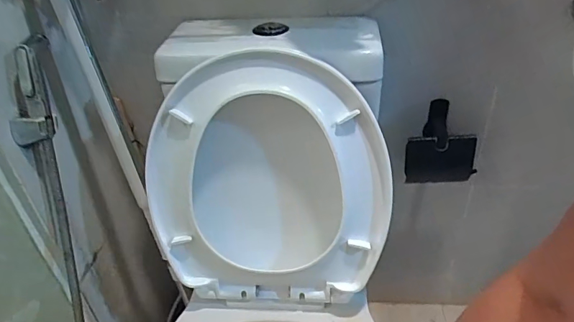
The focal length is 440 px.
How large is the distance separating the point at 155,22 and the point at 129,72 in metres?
0.118

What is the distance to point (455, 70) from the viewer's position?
742 mm

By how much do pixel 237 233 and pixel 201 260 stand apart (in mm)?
73

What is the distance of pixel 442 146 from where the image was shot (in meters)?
0.777

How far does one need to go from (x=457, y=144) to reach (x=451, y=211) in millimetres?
219

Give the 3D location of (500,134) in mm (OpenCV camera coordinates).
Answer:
(405, -51, 817)

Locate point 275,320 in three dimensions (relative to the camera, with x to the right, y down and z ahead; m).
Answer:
(-0.019, 0.264, 0.715)

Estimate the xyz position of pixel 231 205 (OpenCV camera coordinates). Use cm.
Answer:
(-8.4, 6.9, 66.9)

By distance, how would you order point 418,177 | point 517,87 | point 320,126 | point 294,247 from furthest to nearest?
point 418,177 > point 517,87 > point 294,247 > point 320,126

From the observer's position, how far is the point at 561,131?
80.2 cm

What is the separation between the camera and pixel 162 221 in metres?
0.677

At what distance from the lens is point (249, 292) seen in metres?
0.715

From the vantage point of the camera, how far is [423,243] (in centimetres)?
97.0

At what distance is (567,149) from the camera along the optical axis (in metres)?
0.819

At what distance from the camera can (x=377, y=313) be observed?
114.7 cm

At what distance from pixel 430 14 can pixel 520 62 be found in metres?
0.201

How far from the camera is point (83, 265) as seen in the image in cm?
77.4

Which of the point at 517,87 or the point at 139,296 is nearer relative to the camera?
the point at 517,87

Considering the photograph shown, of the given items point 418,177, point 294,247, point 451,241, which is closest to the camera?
point 294,247

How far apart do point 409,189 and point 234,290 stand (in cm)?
41.4

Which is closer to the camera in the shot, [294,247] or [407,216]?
[294,247]

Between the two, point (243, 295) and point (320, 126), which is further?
point (243, 295)

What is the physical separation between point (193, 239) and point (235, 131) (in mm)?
184
